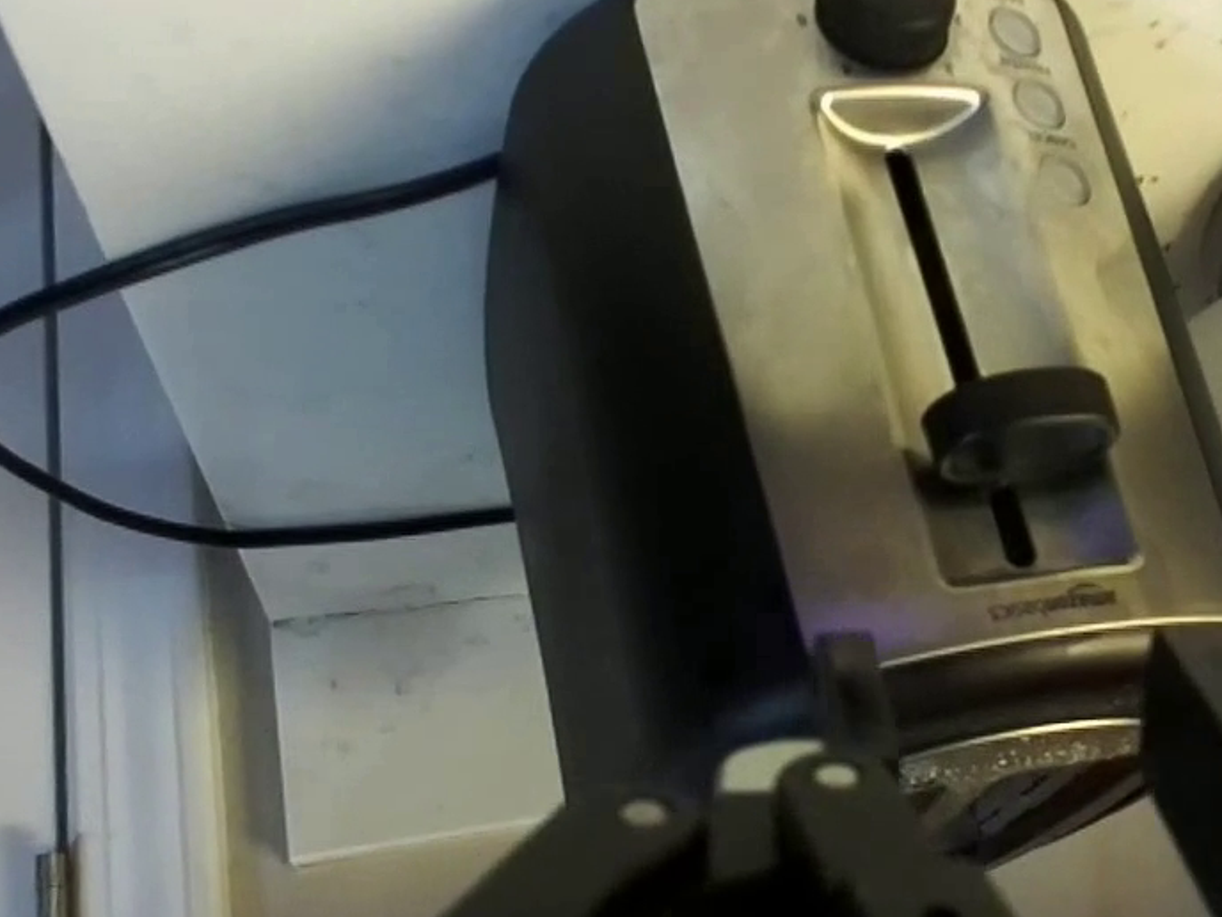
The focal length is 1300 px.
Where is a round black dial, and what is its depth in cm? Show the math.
Pixel: (887, 11)
Opposite edges: (816, 16), (952, 16)
Size in pixels = 952 - 816 = 136 px
Actual size ≈ 2.8 cm
Distance from the camera = focal length × actual size / size in pixels = 1300 × 2.8 / 136 = 26.8 cm
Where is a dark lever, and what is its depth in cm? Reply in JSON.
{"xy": [1025, 425], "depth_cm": 22.7}
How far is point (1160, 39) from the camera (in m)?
0.357
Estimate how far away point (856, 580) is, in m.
0.233
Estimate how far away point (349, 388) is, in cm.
42.6
